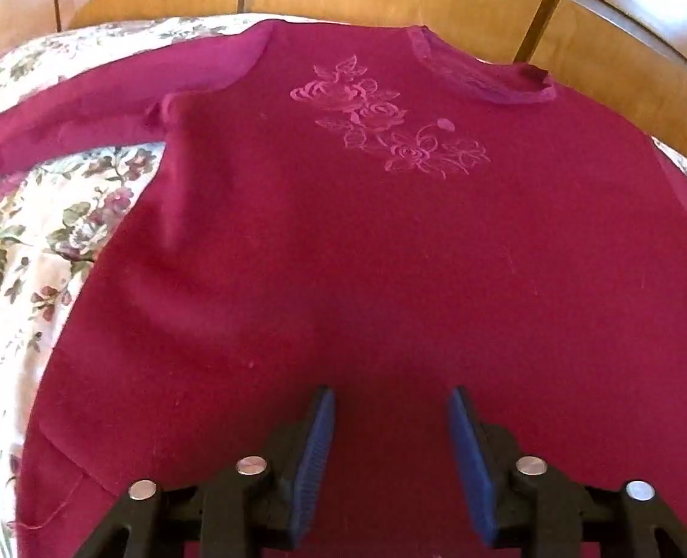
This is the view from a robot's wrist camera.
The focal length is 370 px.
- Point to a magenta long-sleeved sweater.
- (368, 264)
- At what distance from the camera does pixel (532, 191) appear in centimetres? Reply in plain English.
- 20.0 centimetres, roughly.
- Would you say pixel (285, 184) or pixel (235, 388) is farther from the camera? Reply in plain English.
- Pixel (285, 184) is further away.
